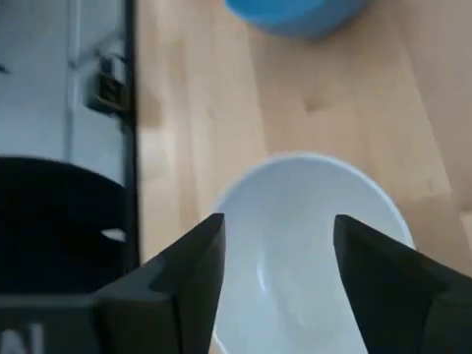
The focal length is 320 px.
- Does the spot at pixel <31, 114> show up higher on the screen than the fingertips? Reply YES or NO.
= YES
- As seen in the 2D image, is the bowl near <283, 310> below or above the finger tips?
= below
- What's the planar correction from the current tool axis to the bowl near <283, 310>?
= right: 1.3cm, down: 15.1cm
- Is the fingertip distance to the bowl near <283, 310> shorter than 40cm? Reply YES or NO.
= YES
